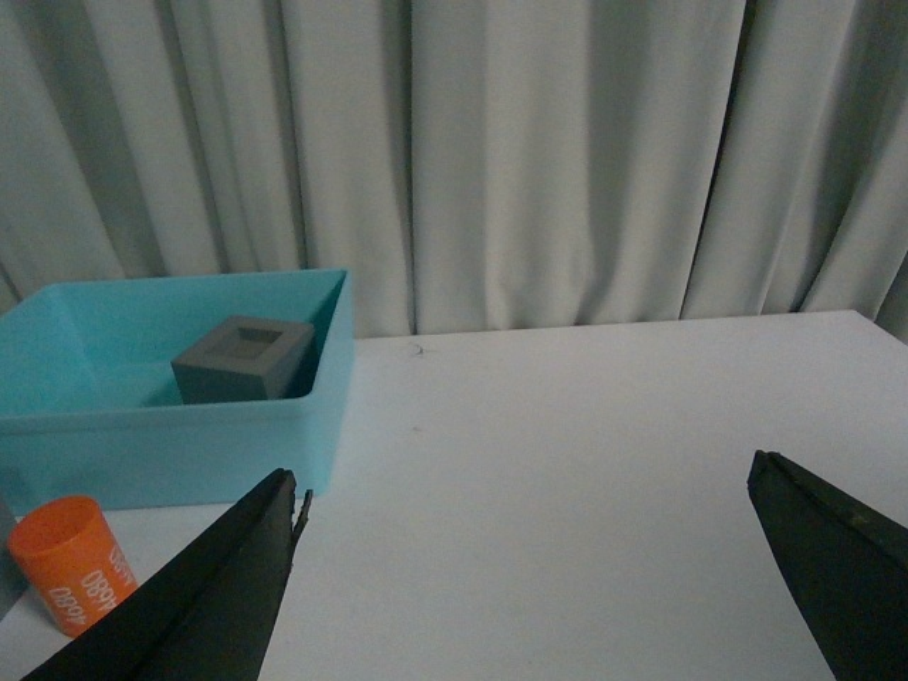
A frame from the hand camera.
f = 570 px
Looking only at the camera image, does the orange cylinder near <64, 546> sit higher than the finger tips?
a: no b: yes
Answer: a: no
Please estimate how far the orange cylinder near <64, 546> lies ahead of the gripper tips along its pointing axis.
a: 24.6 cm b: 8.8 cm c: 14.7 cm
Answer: c: 14.7 cm
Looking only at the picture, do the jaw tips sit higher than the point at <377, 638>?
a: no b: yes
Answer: b: yes
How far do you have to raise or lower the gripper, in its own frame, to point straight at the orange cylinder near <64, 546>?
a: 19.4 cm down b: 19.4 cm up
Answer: a: 19.4 cm down
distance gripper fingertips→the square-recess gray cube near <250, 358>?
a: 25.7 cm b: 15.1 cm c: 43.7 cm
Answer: c: 43.7 cm
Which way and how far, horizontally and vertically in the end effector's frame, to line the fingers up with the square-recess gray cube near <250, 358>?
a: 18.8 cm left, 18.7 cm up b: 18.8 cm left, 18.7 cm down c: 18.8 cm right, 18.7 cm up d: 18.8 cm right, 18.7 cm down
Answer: b: 18.8 cm left, 18.7 cm down
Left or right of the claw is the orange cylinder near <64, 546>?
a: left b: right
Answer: a: left
